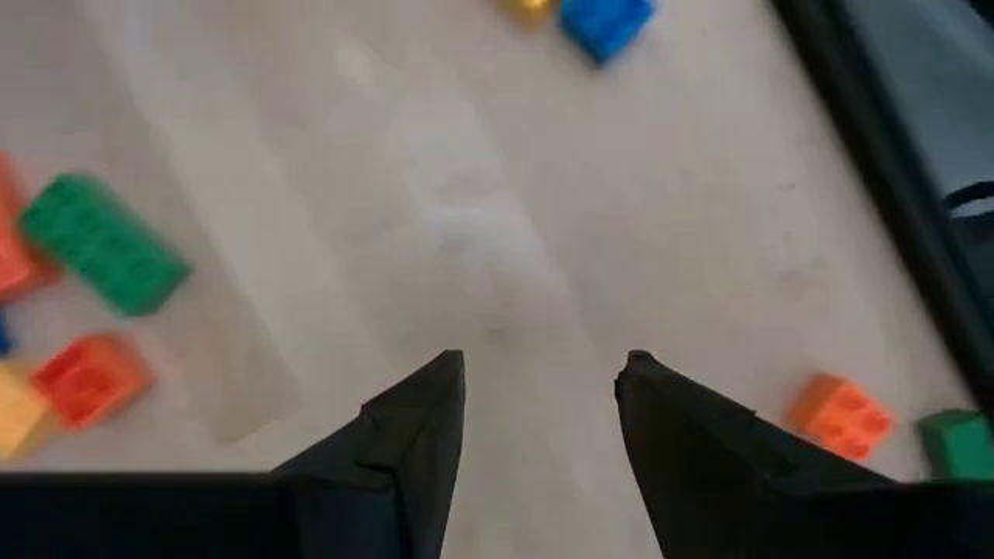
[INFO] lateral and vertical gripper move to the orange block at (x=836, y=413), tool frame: 0.151 meters to the right / 0.086 meters down.
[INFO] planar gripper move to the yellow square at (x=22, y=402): 0.221 meters to the left / 0.072 meters down.
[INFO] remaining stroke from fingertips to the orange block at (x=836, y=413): 0.105 meters.
